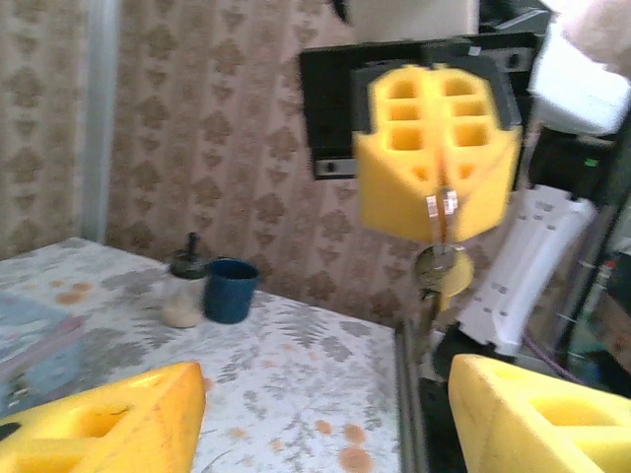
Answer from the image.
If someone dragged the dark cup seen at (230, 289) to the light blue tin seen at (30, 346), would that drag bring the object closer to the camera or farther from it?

closer

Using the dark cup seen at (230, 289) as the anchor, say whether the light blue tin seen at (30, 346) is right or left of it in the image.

left

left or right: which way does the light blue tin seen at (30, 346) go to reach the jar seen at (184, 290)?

right

